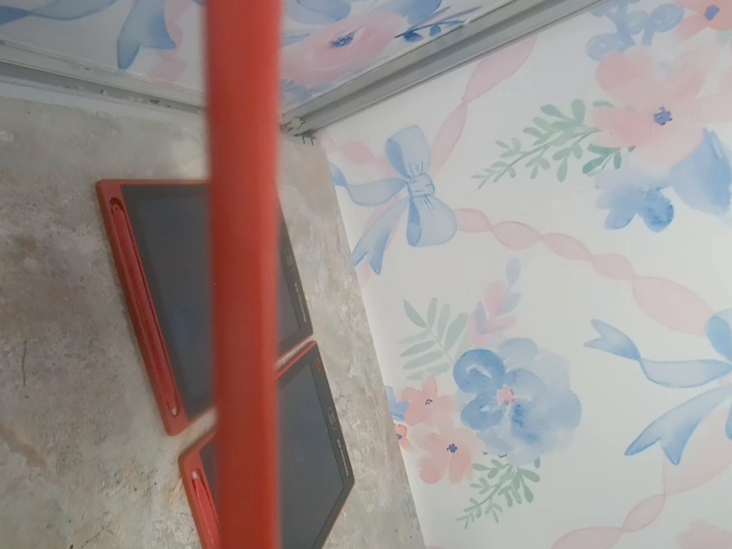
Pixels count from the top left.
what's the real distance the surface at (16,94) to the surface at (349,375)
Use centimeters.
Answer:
It comes to 41.0 cm.
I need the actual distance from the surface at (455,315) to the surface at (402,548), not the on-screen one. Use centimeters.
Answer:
About 27.8 cm.
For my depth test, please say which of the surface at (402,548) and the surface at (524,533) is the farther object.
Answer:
Probably the surface at (524,533).
